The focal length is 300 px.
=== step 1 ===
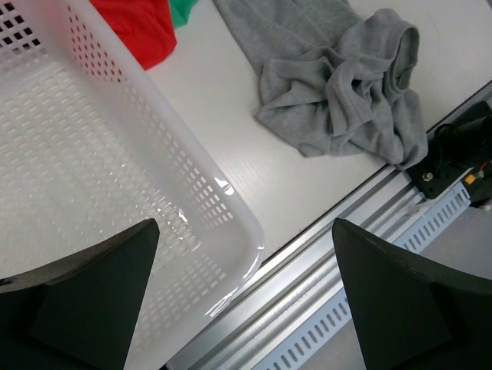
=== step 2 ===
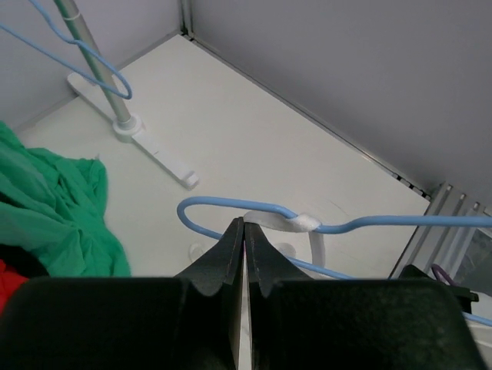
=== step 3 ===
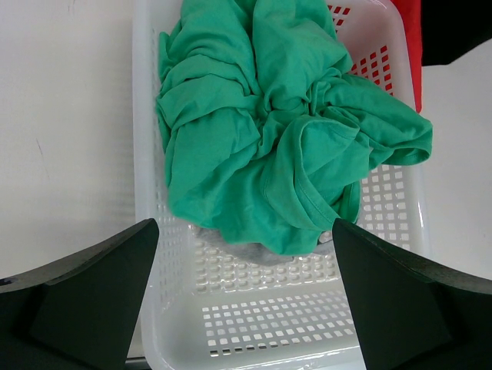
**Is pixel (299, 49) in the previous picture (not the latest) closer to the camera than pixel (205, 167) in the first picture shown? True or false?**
false

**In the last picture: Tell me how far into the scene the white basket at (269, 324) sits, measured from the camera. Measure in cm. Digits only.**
29

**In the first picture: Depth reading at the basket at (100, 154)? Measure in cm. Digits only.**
34

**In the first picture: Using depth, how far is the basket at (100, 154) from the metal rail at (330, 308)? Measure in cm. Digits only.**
34

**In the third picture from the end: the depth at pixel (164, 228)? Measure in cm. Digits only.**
35

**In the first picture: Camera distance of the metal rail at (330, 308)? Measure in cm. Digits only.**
39

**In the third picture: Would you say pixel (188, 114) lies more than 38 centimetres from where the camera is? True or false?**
false

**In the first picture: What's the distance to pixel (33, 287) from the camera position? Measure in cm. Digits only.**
7

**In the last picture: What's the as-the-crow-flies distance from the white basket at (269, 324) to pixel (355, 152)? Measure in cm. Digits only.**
18

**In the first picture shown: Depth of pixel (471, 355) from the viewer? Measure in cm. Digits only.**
6

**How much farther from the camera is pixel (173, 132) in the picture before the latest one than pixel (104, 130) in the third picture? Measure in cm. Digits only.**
29

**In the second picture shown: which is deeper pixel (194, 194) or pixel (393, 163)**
pixel (393, 163)

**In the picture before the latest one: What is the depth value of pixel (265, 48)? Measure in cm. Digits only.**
69

